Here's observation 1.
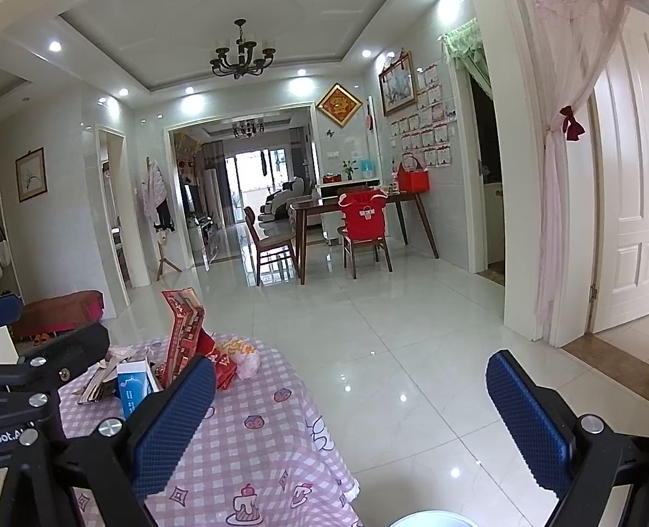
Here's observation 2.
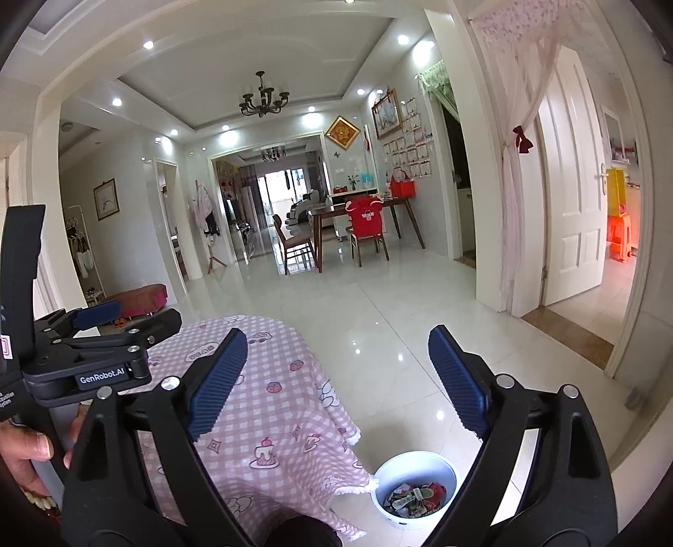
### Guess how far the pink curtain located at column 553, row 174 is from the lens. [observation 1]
1.30 m.

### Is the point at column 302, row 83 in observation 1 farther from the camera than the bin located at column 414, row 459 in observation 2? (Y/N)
Y.

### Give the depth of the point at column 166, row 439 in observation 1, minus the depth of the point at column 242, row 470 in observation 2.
-0.17 m.

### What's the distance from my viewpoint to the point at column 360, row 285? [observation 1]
3.00 m.

